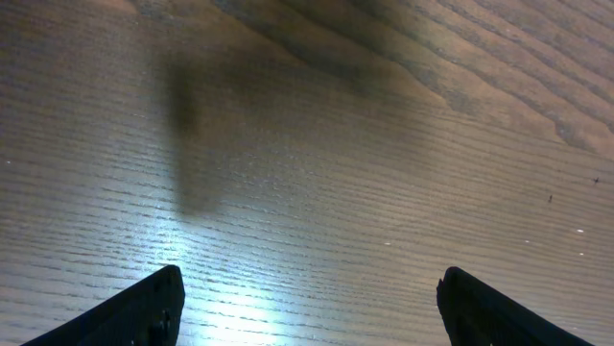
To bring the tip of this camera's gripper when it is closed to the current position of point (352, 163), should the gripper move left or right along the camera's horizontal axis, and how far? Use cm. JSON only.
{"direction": "right", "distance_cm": 2.4}

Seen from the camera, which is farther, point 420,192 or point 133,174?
point 420,192

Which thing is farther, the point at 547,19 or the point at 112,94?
the point at 547,19

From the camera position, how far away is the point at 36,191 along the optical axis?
0.450 ft

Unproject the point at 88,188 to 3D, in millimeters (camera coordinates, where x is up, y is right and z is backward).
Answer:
(-7, -101, -142)

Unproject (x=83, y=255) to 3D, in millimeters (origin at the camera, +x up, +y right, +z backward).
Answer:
(-38, -107, -146)

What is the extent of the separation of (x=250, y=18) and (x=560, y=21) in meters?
0.182

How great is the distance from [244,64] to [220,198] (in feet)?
0.217

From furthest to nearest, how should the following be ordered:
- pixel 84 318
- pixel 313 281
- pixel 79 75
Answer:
pixel 313 281 > pixel 79 75 > pixel 84 318

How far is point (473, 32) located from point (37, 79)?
8.44 inches

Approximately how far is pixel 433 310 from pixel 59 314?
0.673 ft

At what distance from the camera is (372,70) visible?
0.163 meters

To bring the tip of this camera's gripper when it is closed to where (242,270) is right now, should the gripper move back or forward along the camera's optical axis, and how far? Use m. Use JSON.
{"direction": "forward", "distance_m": 0.069}

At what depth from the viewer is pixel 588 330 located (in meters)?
0.231

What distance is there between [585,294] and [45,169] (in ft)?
1.124

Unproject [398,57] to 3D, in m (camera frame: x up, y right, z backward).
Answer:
(0.062, 0.048, -0.165)

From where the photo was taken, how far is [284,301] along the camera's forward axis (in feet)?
0.565

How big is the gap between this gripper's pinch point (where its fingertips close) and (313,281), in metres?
0.083

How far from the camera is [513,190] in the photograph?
0.196 meters

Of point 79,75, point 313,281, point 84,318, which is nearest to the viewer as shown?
point 84,318

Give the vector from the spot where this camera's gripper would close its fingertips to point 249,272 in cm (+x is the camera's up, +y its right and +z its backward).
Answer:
(-1.9, -3.0, -7.0)

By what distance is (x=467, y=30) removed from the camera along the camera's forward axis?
171mm

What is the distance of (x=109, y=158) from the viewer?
141 millimetres

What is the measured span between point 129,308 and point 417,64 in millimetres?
166

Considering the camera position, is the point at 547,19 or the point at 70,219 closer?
the point at 70,219

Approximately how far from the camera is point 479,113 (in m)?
0.181

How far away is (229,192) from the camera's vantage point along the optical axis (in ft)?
0.513
